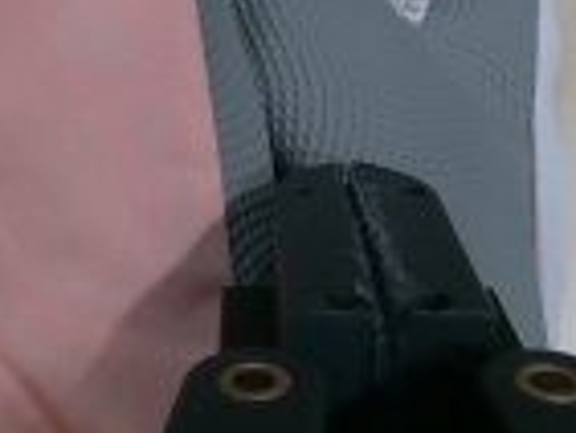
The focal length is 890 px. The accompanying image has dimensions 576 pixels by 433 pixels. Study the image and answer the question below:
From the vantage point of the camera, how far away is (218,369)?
0.074 metres

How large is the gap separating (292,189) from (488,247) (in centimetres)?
3.4

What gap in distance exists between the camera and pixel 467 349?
0.081 meters

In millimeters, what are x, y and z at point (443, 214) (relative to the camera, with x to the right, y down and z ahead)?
(17, 0, 98)

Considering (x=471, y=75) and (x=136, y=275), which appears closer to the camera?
(x=136, y=275)

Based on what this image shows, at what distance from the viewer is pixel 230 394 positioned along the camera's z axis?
0.071 metres

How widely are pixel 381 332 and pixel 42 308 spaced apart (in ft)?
0.138

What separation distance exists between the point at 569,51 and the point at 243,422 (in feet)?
0.427

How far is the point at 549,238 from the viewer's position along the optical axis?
0.143 meters

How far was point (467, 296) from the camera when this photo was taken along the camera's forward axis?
83 mm

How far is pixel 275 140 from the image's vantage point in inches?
4.79

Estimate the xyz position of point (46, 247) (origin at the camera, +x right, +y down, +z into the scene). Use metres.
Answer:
(-0.029, 0.004, 0.104)

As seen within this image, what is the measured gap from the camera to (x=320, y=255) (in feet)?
0.293

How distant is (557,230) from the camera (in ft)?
0.489

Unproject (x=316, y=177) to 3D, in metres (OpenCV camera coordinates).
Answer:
(0.004, -0.005, 0.112)

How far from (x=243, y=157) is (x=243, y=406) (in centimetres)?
5.1

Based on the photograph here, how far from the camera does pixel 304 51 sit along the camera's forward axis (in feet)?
0.416

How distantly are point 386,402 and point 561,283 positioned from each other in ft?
0.265
